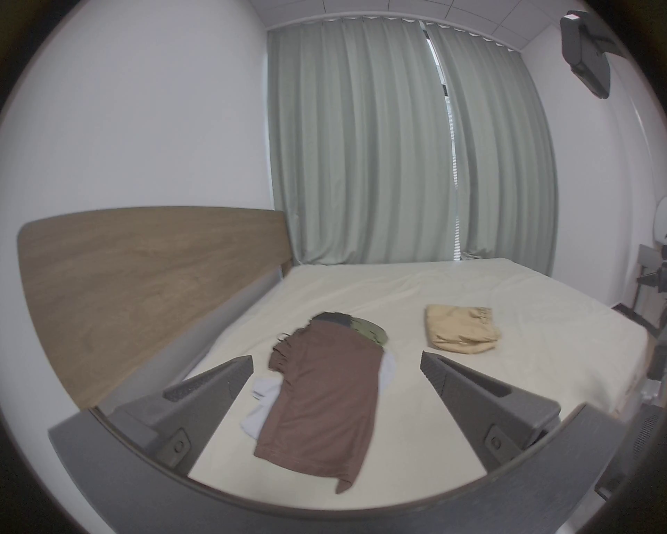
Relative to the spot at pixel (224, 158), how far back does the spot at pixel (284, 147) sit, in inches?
18.9
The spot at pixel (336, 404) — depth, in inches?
12.3
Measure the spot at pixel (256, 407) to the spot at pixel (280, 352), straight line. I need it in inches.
6.8
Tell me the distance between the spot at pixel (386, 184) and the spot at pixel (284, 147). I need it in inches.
33.2
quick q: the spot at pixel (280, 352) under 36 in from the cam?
Yes.
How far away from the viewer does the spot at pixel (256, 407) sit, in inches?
11.6
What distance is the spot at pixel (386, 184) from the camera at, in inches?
51.2
